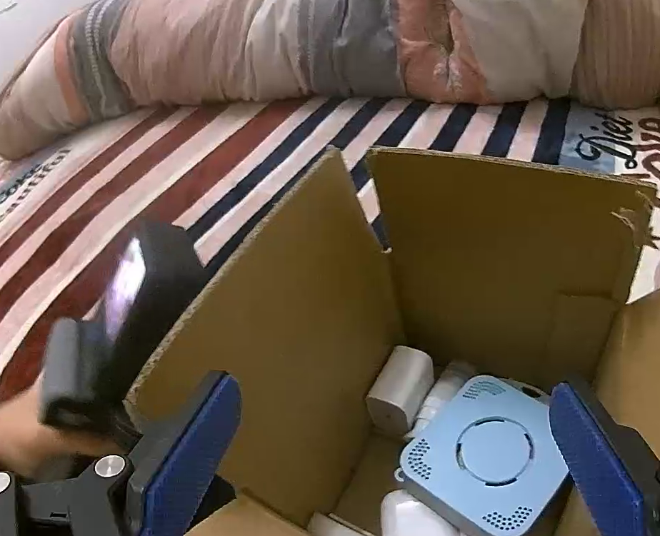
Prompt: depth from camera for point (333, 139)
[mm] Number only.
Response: 590

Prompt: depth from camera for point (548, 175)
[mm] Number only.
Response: 156

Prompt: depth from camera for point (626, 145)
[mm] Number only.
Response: 441

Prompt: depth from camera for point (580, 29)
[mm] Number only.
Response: 411

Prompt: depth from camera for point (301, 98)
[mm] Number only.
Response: 711

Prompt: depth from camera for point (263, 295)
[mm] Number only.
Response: 180

